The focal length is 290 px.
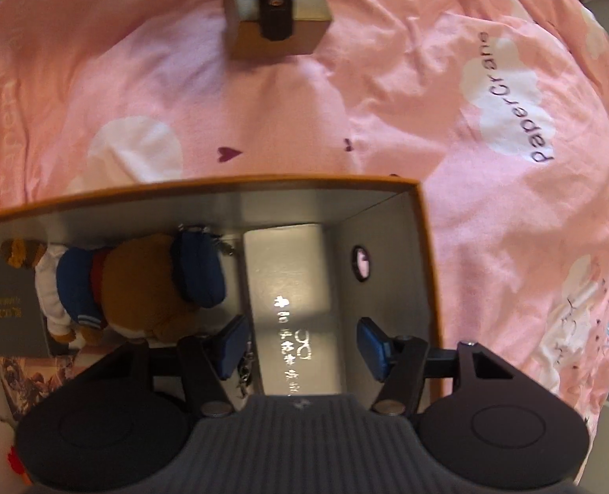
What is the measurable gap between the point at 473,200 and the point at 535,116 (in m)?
0.141

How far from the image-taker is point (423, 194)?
11.4cm

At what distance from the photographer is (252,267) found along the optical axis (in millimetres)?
184

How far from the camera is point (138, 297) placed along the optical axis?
0.436 ft

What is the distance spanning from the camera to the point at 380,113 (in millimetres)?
231

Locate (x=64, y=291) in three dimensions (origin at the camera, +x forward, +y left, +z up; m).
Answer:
(0.124, 0.135, -0.024)

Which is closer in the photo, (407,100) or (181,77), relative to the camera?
(181,77)

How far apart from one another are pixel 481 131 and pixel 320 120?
0.179 metres

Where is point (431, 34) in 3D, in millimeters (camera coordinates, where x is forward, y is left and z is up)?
(222, -130, 218)

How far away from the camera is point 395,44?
21.5 centimetres

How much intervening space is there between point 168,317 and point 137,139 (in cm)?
11.8

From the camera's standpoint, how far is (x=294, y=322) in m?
0.191

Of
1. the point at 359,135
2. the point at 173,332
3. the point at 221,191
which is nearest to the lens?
the point at 221,191

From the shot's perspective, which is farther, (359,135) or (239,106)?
(359,135)

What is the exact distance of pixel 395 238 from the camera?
0.448 feet

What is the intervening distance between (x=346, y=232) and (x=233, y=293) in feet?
0.274

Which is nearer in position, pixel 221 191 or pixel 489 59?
pixel 221 191

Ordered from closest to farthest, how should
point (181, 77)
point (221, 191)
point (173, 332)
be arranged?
1. point (221, 191)
2. point (173, 332)
3. point (181, 77)

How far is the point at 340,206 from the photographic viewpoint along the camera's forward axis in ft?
0.494

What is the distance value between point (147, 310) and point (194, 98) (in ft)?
0.445

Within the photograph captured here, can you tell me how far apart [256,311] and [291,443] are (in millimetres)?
142

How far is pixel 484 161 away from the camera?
0.779 feet

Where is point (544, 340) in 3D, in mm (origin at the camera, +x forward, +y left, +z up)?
(284, -322, -123)
